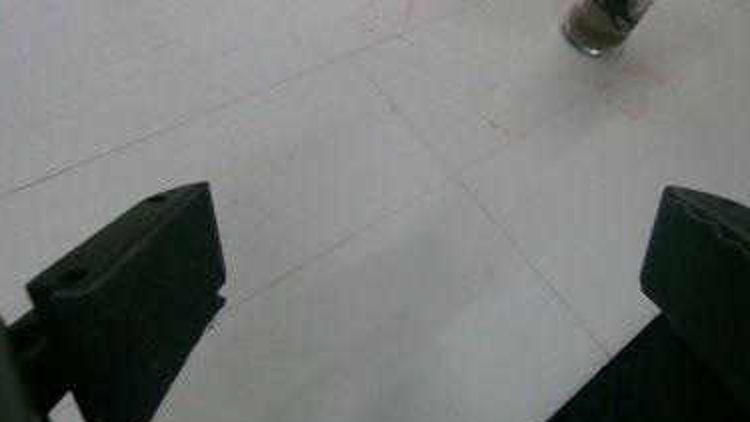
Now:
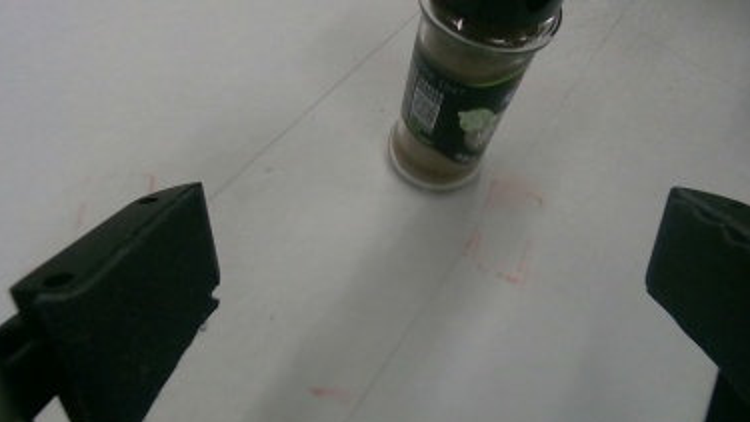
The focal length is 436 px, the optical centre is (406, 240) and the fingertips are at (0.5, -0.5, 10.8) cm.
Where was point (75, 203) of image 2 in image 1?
out of view
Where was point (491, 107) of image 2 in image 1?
out of view
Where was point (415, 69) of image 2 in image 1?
out of view
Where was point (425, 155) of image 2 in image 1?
[593, 15]
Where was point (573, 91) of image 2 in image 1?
[707, 26]
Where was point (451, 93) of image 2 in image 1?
out of view
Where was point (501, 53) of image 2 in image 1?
out of view
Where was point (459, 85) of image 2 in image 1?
out of view
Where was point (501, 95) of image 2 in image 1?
out of view
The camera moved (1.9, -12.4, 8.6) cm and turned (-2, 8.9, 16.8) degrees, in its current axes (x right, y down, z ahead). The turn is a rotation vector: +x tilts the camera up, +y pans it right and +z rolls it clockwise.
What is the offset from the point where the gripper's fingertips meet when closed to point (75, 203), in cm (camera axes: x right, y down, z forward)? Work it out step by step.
In image 1: out of view, so can't triangulate
Depth by eye ~ 15.9 cm
Right of the camera = (x - centre x) * depth / focal length = (75 - 406) * 15.9 / 436 = -12.1 cm
Down from the camera = (y - centre y) * depth / focal length = (203 - 240) * 15.9 / 436 = -1.3 cm
From the fingertips = (right, down, depth) - fingertips = (-12.1, -1.3, 15.9) - (0.5, -0.5, 10.8) = (-12.6, -0.8, 5.1) cm
If I closed now, would that point be between the fingertips? no
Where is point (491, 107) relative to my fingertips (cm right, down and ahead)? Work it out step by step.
In image 1: out of view, so can't triangulate
Depth by eye ~ 14.4 cm
Right of the camera = (x - centre x) * depth / focal length = (491 - 406) * 14.4 / 436 = 2.8 cm
Down from the camera = (y - centre y) * depth / focal length = (107 - 240) * 14.4 / 436 = -4.4 cm
From the fingertips = (right, down, depth) - fingertips = (2.8, -4.4, 14.4) - (0.5, -0.5, 10.8) = (2.3, -3.9, 3.6) cm
If I closed now, would that point be between the fingertips? no
